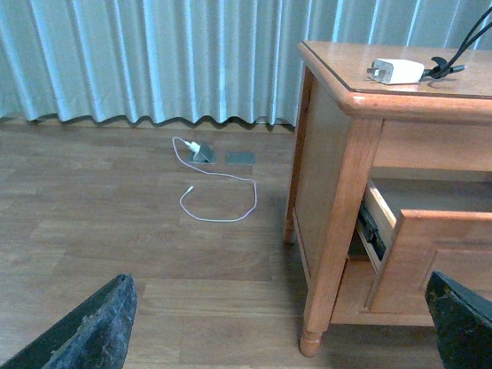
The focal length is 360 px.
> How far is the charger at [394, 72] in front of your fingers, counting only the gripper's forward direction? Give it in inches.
About 13.8 inches along the axis.
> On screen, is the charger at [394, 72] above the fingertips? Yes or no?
Yes.
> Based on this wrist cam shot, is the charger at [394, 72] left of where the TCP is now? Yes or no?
no
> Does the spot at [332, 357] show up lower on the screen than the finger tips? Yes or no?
Yes.
